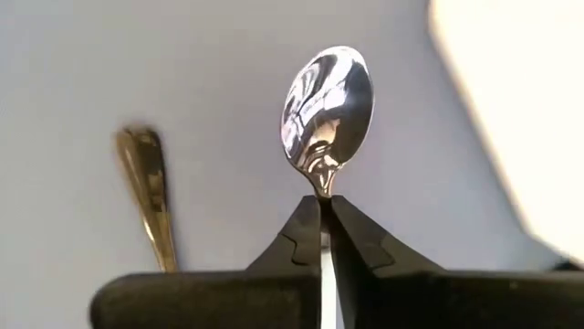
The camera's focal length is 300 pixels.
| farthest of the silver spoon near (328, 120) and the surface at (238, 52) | the surface at (238, 52) |
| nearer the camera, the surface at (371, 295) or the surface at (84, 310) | the surface at (371, 295) |
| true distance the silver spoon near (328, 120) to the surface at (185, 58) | 8.0 centimeters |
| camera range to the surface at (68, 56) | 13.2 centimeters |
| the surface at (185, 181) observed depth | 15.1 centimeters |
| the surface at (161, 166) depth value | 14.7 centimeters |
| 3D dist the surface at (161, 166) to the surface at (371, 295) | 12.0 centimeters |
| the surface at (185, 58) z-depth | 14.1 centimeters |
